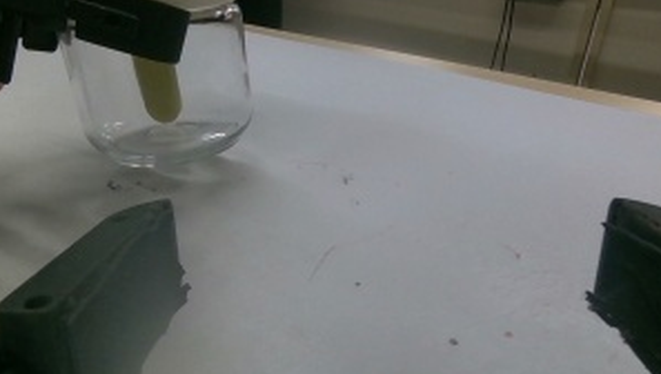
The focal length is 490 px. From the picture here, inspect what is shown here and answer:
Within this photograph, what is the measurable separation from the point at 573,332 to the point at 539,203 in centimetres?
9.4

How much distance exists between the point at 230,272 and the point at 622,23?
145.6 centimetres

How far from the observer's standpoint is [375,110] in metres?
0.372

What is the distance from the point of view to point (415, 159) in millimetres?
305

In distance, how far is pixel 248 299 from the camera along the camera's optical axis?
0.200m

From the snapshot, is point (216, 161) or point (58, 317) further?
point (216, 161)

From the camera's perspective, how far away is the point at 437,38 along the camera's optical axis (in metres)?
1.552

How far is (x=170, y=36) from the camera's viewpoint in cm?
19.5

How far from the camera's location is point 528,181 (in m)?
0.283

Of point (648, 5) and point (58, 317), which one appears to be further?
point (648, 5)

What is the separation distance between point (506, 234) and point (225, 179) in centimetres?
15.7

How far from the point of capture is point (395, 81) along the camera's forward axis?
428 millimetres

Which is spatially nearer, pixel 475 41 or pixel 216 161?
pixel 216 161

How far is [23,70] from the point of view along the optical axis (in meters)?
0.448

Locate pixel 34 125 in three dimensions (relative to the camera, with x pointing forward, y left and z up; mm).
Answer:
(345, 208, 43)

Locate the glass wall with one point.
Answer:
(208, 99)

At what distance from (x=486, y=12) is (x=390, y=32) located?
318 mm

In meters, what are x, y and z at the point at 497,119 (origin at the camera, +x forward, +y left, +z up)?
(0.361, -0.126, 0.051)
